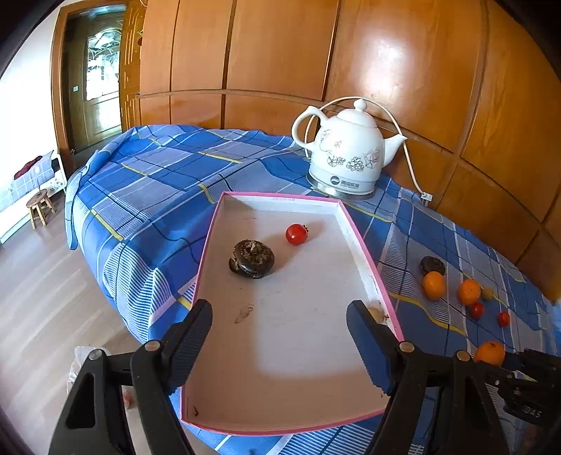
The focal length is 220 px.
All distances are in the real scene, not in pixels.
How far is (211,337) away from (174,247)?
11.3 cm

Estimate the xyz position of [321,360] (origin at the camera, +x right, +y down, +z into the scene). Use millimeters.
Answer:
(39, 105, 172)

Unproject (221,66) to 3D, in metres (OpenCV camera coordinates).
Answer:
(-0.204, -0.636, 0.556)

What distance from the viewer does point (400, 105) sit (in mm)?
388

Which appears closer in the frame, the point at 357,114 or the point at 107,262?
the point at 107,262

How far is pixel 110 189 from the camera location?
0.35 metres

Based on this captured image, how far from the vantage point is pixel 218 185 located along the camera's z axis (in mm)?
356

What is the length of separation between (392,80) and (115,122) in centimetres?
312.7

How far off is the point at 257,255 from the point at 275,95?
22.54 inches

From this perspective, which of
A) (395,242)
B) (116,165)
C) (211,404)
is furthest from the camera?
(116,165)

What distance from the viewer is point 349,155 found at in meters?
0.35

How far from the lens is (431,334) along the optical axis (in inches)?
7.72

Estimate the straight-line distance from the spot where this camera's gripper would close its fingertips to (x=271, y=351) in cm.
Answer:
7.5

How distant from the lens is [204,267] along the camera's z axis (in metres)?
0.21

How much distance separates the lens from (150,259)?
0.760 ft

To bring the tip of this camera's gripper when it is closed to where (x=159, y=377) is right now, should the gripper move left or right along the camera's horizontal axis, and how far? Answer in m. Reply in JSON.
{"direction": "left", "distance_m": 0.041}

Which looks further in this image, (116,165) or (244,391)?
(116,165)

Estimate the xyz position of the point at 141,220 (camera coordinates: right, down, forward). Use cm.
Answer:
(-21.3, -3.6, 28.4)

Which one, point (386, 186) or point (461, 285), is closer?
point (461, 285)

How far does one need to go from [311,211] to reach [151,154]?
0.50m

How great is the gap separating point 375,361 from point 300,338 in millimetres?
124

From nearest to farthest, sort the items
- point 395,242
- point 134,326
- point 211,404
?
point 211,404 < point 134,326 < point 395,242

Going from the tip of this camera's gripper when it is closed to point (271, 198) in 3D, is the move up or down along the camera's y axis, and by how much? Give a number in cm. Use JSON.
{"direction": "up", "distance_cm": 10.5}

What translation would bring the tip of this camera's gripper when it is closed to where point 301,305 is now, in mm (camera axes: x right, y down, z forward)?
(24, 28, 85)

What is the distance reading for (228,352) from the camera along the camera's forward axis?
0.551 feet

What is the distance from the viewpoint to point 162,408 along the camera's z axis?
41 mm

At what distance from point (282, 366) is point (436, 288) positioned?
8.57 inches
